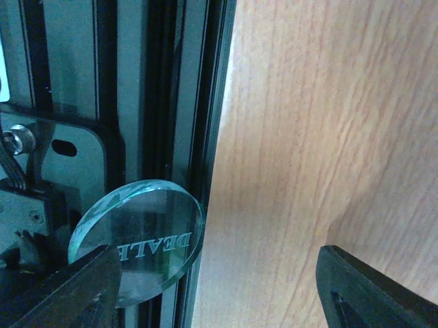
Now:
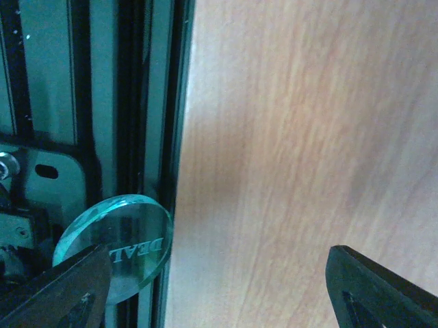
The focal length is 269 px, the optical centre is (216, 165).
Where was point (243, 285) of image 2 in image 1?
[286, 294]
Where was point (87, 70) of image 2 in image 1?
[112, 30]
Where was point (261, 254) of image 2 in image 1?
[311, 258]
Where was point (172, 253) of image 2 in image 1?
[203, 251]
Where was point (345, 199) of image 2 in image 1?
[429, 193]
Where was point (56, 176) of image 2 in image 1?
[74, 154]
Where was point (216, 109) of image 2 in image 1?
[266, 73]
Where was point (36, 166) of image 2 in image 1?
[53, 141]
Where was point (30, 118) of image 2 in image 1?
[50, 90]
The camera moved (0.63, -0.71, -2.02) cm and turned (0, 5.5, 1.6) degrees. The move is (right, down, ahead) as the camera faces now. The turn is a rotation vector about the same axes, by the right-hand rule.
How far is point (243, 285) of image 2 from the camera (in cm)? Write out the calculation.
In image 1: (286, 294)
Lens distortion: small
With the camera's turn undone = (286, 294) rotated by (0, -5.5, -1.6) degrees = (262, 290)
Disparity in x = 262 - 243 = 19 px
Pixels from centre = 262 - 216 = 46 px
Depth = (focal length × move right - pixels from centre × move ahead) / disparity = (269 × 0.63 - 46 × (-2.02)) / 19 = (169.47 - (-92.92)) / 19 = 262.39 / 19 = 13.8 cm
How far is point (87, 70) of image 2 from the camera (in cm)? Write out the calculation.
In image 1: (112, 30)
Lens distortion: small
With the camera's turn undone = (112, 30) rotated by (0, -5.5, -1.6) degrees = (77, 27)
Disparity in y = 27 - 70 = -43 px
Pixels from centre = 27 - 165 = -138 px
Depth = (focal length × move down - pixels from centre × move ahead) / disparity = (269 × (-0.71) - (-138) × (-2.02)) / (-43) = (-190.99 - 278.76) / (-43) = -469.75 / (-43) = 10.9 cm
